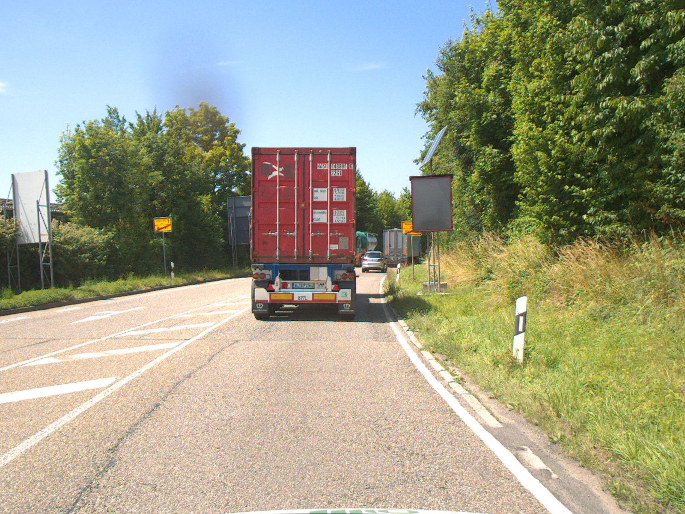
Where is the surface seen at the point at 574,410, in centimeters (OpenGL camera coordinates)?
(212, -134, -639)

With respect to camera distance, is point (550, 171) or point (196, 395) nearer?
point (196, 395)

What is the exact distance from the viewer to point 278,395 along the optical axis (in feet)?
24.2

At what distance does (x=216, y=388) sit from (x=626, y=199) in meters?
10.2

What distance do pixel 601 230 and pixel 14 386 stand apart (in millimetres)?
11078

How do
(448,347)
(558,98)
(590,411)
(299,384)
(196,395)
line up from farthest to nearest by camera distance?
(558,98) → (448,347) → (299,384) → (196,395) → (590,411)

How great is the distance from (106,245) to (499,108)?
61.2 ft

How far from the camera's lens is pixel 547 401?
22.2ft

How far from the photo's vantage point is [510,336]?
35.0ft

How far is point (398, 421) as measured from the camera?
6.21 m

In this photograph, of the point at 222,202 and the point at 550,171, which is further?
the point at 222,202

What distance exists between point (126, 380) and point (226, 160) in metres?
49.0

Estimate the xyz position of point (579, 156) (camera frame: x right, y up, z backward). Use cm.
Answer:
(495, 201, -1458)

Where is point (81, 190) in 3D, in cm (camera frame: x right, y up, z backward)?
(-1226, 296, -3216)

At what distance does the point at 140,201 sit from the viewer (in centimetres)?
3918

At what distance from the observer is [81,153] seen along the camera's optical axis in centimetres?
3329

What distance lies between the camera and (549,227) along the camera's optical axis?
1636 centimetres

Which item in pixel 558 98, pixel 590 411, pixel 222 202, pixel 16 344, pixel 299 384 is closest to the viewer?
pixel 590 411

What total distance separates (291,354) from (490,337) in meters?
3.05

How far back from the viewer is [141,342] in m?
11.9

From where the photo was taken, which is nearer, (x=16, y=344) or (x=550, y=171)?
(x=16, y=344)

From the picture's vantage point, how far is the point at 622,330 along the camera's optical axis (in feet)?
33.8

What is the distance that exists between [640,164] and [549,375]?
7.57 m
